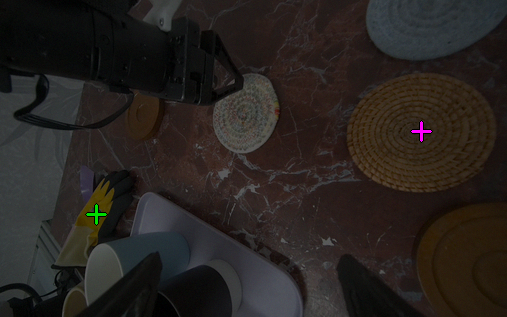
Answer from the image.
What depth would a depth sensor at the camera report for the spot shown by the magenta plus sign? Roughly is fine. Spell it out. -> Seventeen centimetres
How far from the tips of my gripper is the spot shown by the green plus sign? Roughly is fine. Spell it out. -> Forty-four centimetres
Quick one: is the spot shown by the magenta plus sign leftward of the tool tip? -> No
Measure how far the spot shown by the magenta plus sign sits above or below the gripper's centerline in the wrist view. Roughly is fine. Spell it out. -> Up three centimetres
